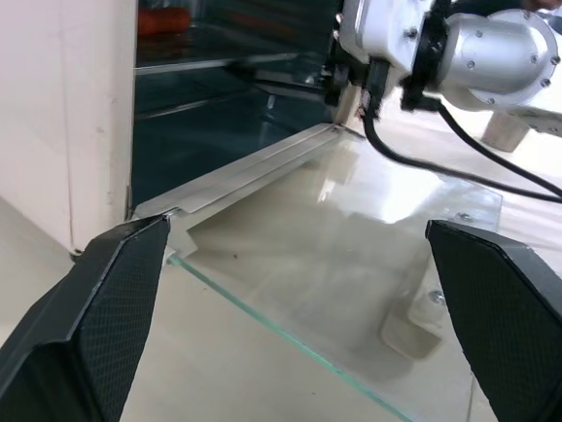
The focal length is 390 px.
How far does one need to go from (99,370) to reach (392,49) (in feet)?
0.619

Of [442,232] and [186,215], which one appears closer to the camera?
[442,232]

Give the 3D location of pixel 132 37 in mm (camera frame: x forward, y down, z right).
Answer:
(120, -56, -48)

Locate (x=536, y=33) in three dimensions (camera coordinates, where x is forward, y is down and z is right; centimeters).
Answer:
(22.5, -10.5, 15.0)

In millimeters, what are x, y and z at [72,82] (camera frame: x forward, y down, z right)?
(129, -45, -72)

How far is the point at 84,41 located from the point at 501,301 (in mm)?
136

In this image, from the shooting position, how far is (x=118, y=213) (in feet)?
0.511

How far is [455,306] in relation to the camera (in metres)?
0.087

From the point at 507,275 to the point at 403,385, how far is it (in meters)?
0.134

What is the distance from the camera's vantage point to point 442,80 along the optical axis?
9.28 inches

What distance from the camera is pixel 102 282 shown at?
0.064m

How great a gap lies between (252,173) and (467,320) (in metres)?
0.171

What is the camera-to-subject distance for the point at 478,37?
0.224 meters

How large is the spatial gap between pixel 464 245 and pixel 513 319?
2.1 centimetres

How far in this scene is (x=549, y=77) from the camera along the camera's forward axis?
0.755 ft

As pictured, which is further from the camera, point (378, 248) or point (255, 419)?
point (378, 248)

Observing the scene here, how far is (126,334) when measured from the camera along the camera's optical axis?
0.072 metres

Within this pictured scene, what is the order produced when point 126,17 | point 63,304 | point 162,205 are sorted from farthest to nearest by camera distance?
point 162,205, point 126,17, point 63,304

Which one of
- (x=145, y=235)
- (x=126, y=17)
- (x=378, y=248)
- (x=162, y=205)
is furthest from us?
(x=378, y=248)

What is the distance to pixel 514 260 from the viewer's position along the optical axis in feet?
0.237

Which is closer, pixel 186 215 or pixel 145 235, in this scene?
pixel 145 235

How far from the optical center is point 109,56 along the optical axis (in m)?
0.119

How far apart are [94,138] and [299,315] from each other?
0.440 ft
